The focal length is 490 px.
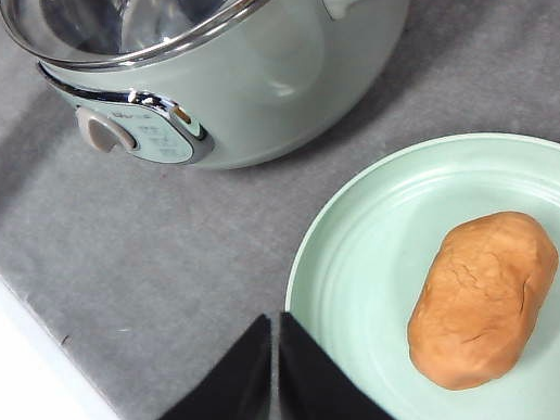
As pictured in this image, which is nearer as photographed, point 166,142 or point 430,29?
point 166,142

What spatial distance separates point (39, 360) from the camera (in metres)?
0.36

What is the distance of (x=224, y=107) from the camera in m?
0.27

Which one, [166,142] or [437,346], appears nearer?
[437,346]

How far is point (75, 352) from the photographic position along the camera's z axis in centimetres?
35.3

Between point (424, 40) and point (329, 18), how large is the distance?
0.402 feet

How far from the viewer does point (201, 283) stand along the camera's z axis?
0.34m

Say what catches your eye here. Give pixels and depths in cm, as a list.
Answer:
- pale green plate [372, 258]: 29.7 cm
- orange-brown potato [482, 298]: 21.8 cm
- sage-green steamer [243, 94]: 26.5 cm

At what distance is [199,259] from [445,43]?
22.6 cm

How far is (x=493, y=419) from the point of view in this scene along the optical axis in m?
0.25

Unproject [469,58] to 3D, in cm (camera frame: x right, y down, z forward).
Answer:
(12.5, -10.1, 32.9)

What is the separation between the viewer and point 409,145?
32.1 cm

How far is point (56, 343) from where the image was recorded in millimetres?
361

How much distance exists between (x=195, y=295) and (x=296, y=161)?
0.384 feet

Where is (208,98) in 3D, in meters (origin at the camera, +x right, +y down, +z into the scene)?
(-0.038, -0.060, 0.262)

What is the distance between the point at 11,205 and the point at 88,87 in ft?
0.72

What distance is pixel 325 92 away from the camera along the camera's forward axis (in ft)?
0.95

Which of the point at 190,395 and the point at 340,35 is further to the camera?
the point at 340,35
